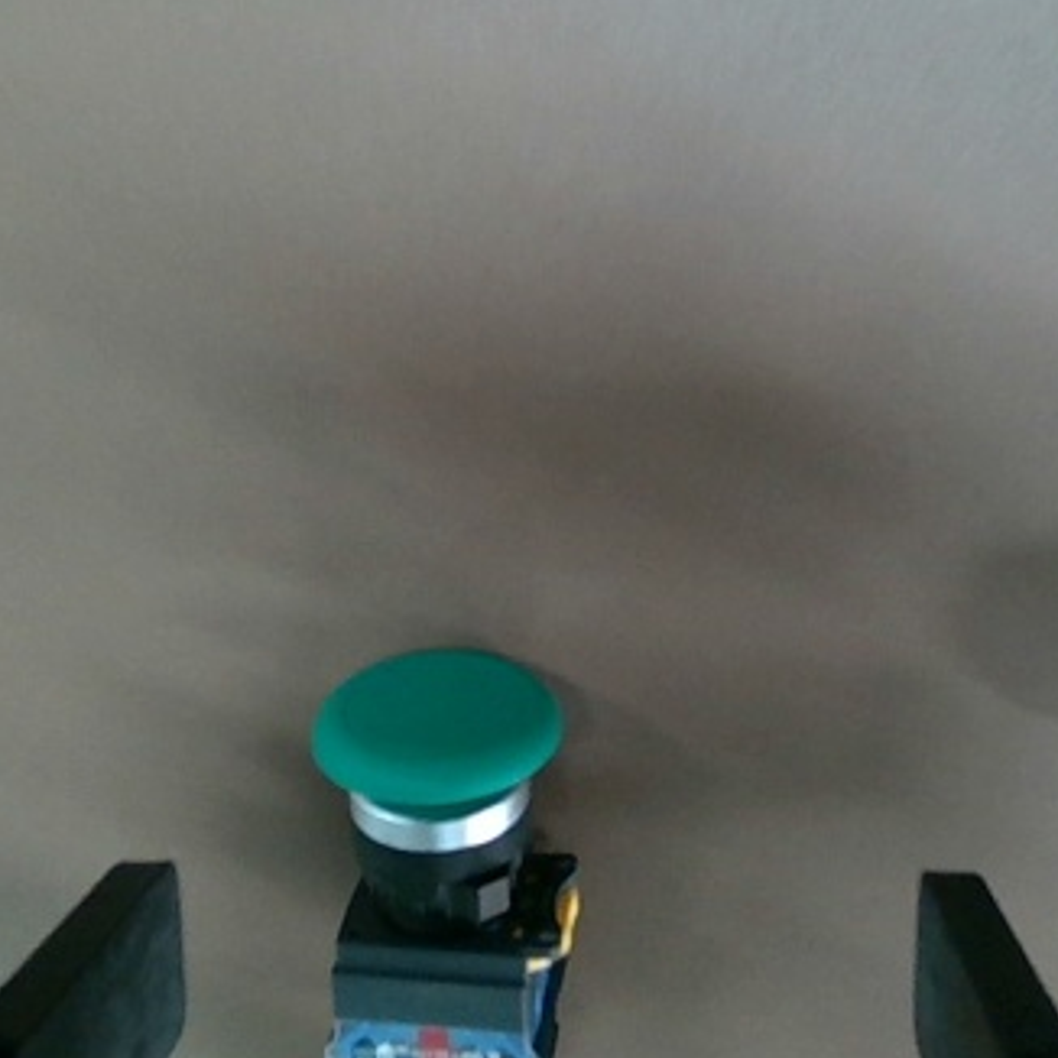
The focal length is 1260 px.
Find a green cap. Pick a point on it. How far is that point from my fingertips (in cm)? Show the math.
Where the fingertips would meet: pixel (561, 903), depth ≈ 16.4 cm
Green cap: pixel (436, 731), depth ≈ 19.4 cm
Ahead = object depth - fingertip depth = 19.4 - 16.4 = 3.0 cm
Right of the fingertips ≈ -2.1 cm
Down from the fingertips ≈ -1.6 cm
Straight-line distance = √(ahead² + right² + down²) = √(3.0² + (-2.1)² + (-1.6)²) = 4.0 cm
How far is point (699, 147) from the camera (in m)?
0.19
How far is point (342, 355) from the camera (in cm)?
20.2
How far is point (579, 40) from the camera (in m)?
0.18
